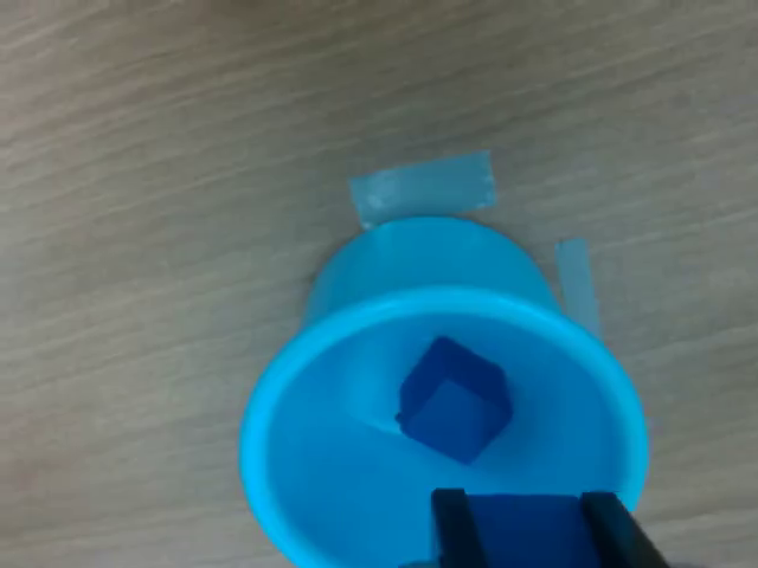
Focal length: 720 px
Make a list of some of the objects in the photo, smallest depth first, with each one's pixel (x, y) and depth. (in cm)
blue plastic cup: [328, 472], 22.0 cm
blue tape strip: [460, 184], 22.5 cm
blue tape strip: [572, 255], 23.4 cm

